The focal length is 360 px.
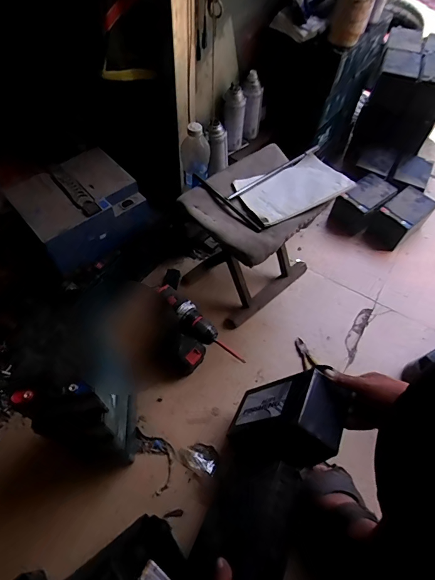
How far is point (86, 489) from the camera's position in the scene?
27.46 inches

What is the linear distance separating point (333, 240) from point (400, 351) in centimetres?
36.3

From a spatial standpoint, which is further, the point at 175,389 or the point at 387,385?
the point at 175,389

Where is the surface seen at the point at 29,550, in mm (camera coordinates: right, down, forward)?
(-344, 476, 635)

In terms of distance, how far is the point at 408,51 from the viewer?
110.8 centimetres

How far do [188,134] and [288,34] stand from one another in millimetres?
371

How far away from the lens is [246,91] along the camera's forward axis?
92.1 cm

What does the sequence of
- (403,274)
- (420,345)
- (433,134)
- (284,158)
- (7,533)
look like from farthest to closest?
(433,134)
(403,274)
(420,345)
(284,158)
(7,533)

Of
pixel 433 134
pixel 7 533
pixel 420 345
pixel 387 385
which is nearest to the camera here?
pixel 387 385

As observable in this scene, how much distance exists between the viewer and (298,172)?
80.3cm

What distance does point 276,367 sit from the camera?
0.849 meters

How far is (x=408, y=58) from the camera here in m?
1.089

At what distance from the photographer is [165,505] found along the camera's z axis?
681 mm

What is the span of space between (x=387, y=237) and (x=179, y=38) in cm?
74.7

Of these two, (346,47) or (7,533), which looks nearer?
(7,533)

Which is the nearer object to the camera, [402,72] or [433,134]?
[402,72]

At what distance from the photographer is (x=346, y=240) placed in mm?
1093

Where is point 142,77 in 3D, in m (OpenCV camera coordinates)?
(-0.150, -0.424, 0.722)

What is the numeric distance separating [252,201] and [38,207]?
1.384 ft

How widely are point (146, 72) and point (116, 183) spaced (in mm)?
222

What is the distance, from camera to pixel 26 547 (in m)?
0.638

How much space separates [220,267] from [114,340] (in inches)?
15.13

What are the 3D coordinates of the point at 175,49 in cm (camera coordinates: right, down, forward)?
(-7.9, -45.1, 68.2)
